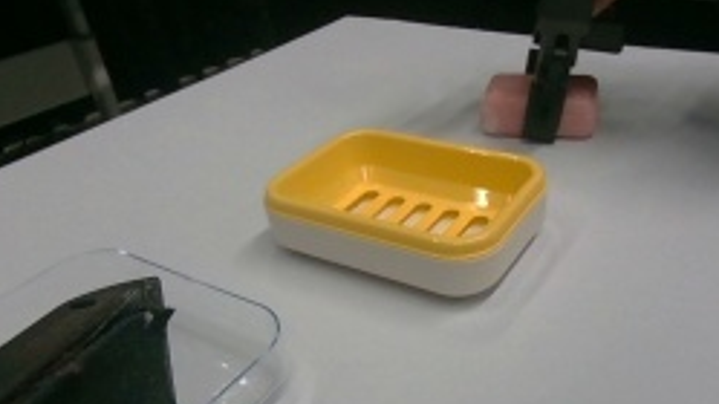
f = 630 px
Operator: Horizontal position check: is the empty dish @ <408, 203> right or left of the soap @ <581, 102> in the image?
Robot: Left.
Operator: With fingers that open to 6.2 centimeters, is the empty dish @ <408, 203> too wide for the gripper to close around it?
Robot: Yes.
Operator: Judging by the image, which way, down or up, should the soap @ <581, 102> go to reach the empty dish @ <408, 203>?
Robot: Down.
